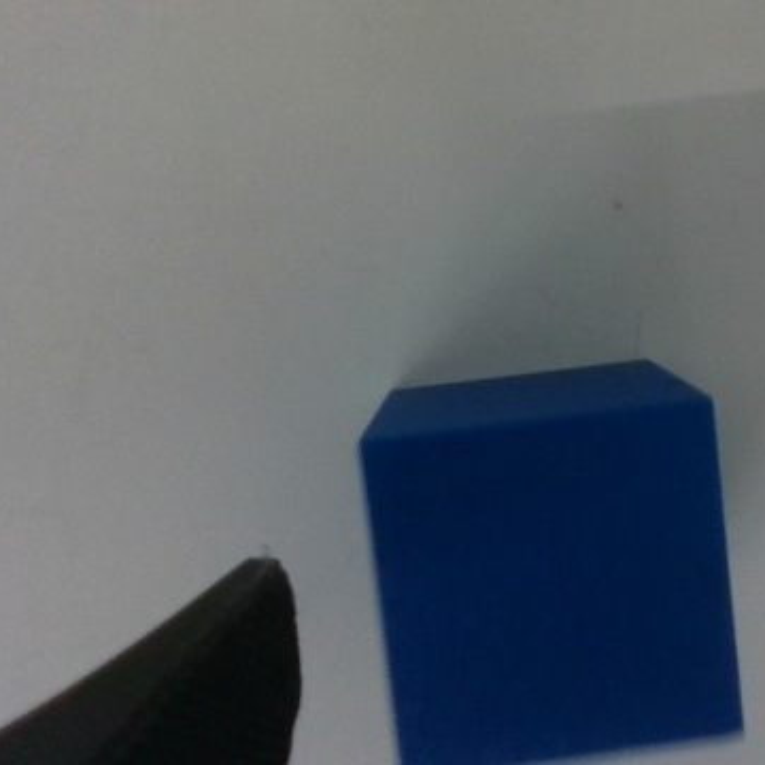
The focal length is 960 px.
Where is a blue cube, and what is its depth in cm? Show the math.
Location: (545, 485)
Edges: (378, 585), (722, 544)
Size in the image = √((722 - 378)² + (585 - 544)²) = 346 px
Real size ≈ 4.6 cm
Distance = focal length × real size / size in the image = 960 × 4.6 / 346 = 12.8 cm
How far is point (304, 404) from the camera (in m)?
0.173
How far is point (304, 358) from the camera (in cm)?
17.2
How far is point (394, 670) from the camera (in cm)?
12.4
